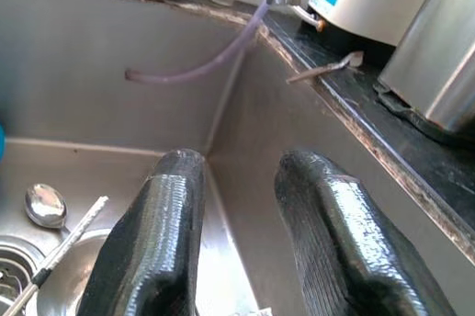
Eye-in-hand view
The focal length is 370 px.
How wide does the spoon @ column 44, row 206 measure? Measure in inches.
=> My estimate is 1.6 inches.
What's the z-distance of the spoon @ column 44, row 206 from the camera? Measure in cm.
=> Roughly 40.0 centimeters.
